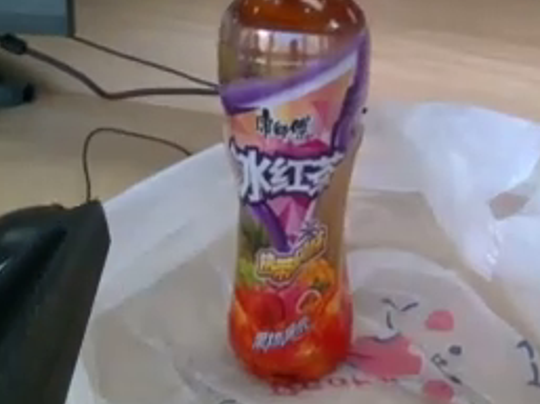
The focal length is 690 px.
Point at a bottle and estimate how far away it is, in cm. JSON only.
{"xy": [293, 49], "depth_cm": 25.7}
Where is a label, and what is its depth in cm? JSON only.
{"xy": [288, 186], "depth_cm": 28.4}
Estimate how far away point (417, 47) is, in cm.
59.8
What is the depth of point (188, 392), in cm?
34.6
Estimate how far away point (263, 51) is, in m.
0.26
